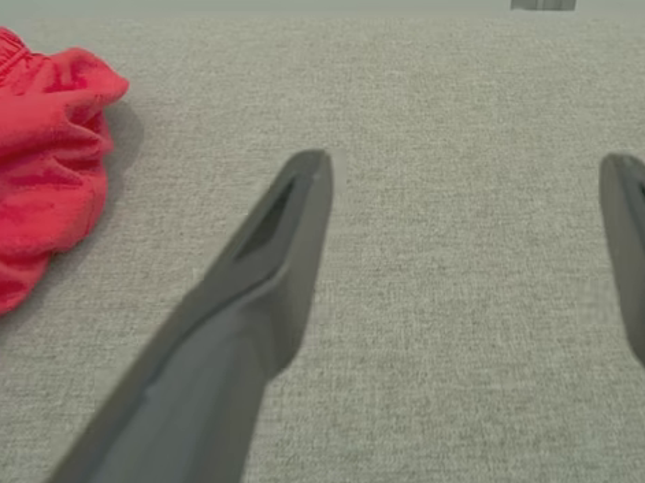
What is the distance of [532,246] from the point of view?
0.827 ft

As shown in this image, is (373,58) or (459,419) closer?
(459,419)

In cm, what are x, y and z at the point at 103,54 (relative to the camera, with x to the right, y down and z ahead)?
(-12.9, -11.3, 41.4)

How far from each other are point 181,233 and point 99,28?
240 mm

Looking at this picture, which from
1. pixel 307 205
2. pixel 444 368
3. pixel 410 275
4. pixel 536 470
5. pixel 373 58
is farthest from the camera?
pixel 373 58

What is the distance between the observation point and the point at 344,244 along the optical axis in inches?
10.42

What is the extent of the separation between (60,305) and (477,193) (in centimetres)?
16.2

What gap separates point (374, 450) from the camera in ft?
0.679

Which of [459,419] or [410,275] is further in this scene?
[410,275]

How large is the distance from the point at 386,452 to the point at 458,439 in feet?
0.070

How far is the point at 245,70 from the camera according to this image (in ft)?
1.238

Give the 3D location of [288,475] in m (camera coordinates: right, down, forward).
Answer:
(-0.008, 0.066, 0.206)

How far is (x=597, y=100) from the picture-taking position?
1.057ft

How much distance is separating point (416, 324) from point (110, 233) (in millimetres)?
128

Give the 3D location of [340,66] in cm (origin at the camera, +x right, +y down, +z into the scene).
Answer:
(1.0, -9.9, 37.1)

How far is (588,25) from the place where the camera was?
41.4cm

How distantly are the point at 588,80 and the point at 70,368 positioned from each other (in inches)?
10.92

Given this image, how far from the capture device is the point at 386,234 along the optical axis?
10.44 inches

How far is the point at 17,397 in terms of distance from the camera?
0.235 m

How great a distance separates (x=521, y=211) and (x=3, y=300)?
0.189m

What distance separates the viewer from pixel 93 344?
0.245m

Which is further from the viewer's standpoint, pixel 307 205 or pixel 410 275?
pixel 410 275

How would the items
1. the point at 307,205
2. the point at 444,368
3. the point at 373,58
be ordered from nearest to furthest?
the point at 307,205 < the point at 444,368 < the point at 373,58
